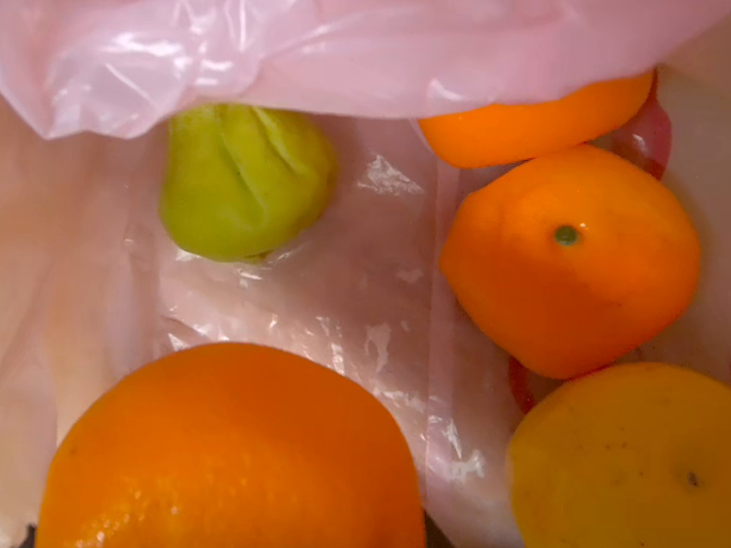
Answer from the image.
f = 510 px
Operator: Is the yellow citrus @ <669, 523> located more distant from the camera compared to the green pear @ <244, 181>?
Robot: no
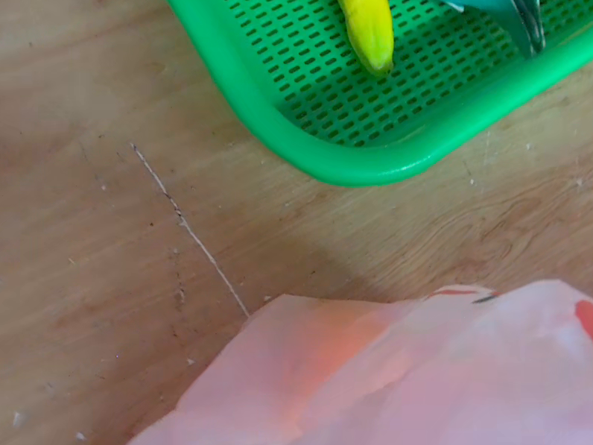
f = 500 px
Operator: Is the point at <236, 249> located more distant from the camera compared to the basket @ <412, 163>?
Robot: yes
